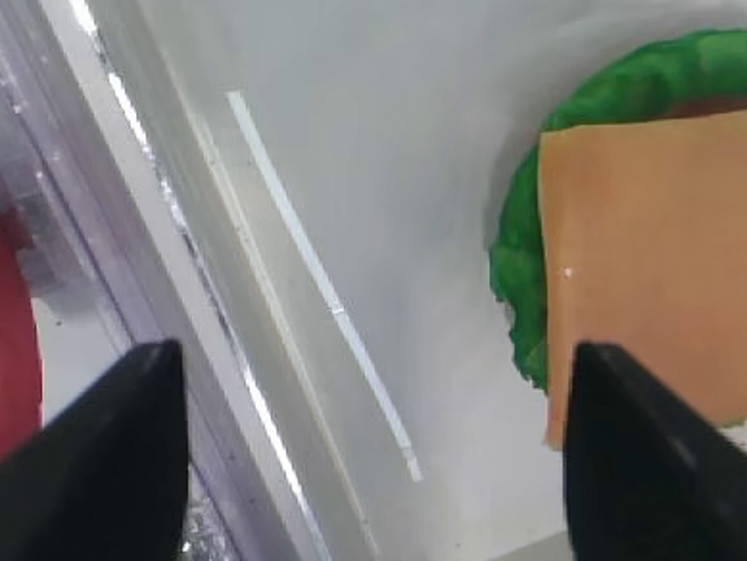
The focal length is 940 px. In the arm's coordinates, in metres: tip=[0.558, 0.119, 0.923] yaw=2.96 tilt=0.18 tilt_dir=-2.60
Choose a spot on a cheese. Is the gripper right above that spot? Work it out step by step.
Cheese: at (719, 244)
Where the gripper would land: (303, 138)
Offset right in the picture ~ 0.094 m
Offset up in the picture ~ -0.018 m
Picture right, in the arm's axes = (cos(yaw), sin(yaw)) = (cos(2.96), sin(2.96)) = (-0.984, 0.181)
Picture up, in the arm's axes = (-sin(yaw), cos(yaw)) = (-0.181, -0.984)
Move = offset right * picture right + offset up * picture up = 0.094 * (-0.984, 0.181) + (-0.018) * (-0.181, -0.984) = (-0.089, 0.035) m
Goal = tip + move = (0.558, 0.119) + (-0.089, 0.035) = (0.469, 0.154) m
Distance to move = sqrt((-0.089)**2 + 0.035**2) = 0.096 m
Lined up (within 0.02 m)? 0.096 >= 0.02, so no
